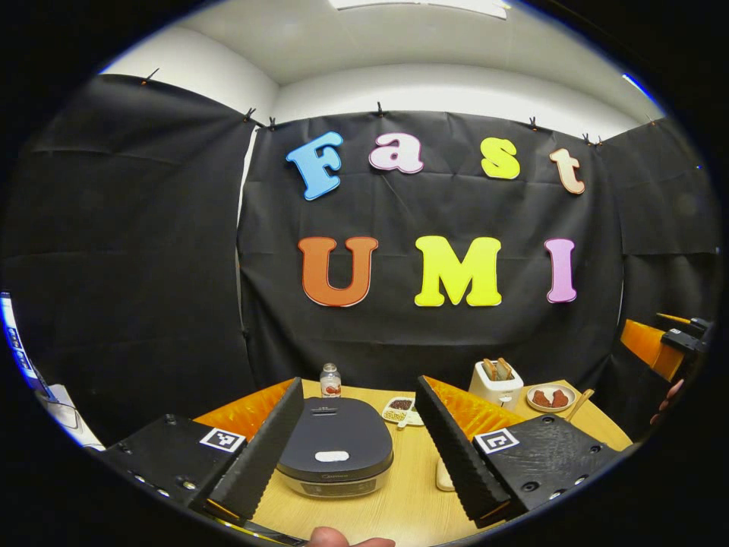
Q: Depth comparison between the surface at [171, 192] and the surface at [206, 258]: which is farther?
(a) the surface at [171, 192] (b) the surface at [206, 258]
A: (b) the surface at [206, 258]
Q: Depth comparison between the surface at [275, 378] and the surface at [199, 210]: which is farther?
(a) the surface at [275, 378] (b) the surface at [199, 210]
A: (a) the surface at [275, 378]
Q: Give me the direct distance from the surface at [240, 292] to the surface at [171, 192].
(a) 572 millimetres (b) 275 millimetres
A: (a) 572 millimetres
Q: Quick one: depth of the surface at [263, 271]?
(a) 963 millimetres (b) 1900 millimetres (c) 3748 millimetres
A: (a) 963 millimetres
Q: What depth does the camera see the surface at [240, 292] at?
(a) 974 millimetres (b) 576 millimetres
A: (a) 974 millimetres
